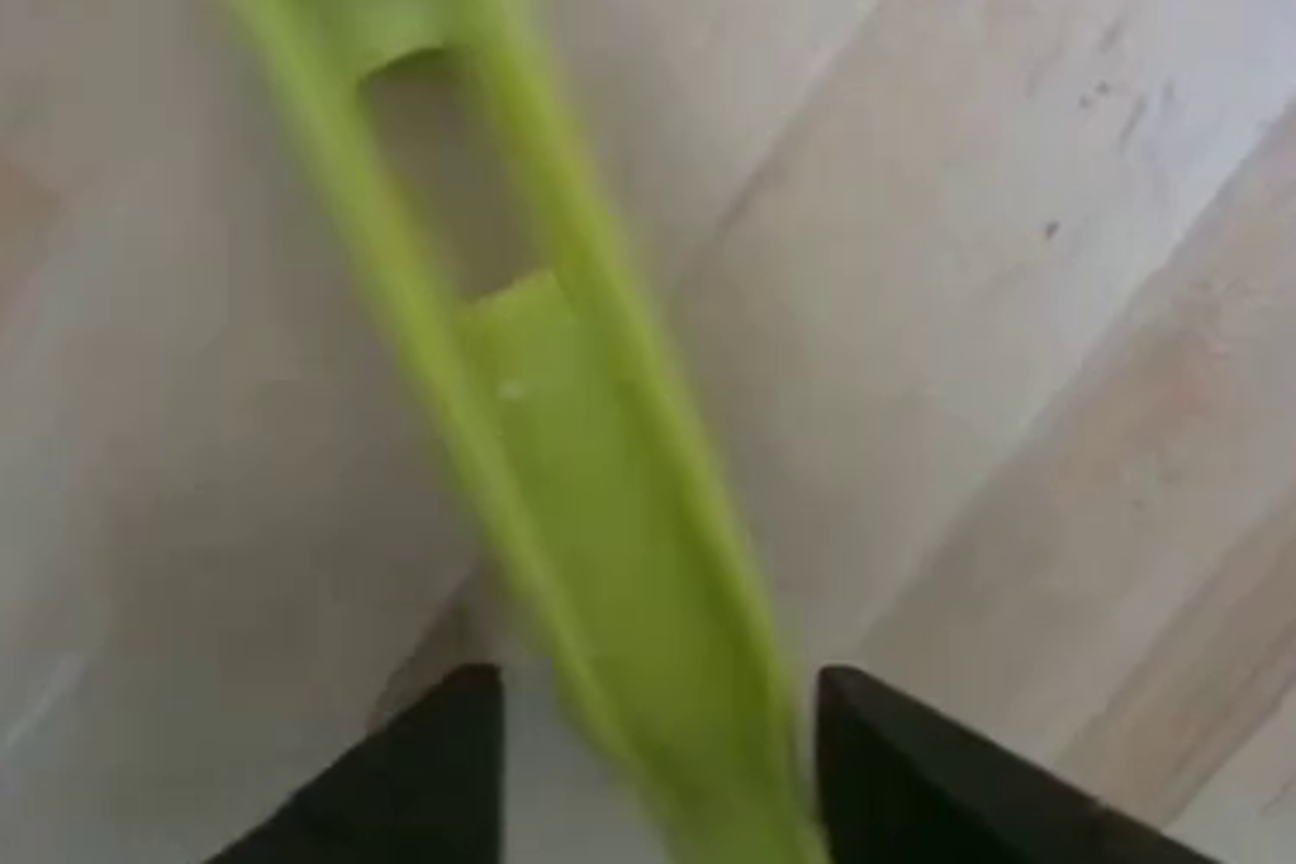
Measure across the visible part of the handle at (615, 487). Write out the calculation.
Real size ≈ 2.2 cm
Endpoints: (491, 539), (715, 446)
Apparent size = √((715 - 491)² + (539 - 446)²) = 243 px
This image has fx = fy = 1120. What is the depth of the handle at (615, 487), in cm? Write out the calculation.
Depth = focal length × real size / apparent size = 1120 × 2.2 / 243 = 10.1 cm
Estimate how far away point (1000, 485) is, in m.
0.127
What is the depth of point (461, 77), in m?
0.084
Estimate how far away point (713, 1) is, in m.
0.089
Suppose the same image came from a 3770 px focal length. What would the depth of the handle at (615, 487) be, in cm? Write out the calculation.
Depth = focal length × real size / apparent size = 3770 × 2.2 / 243 = 34.1 cm
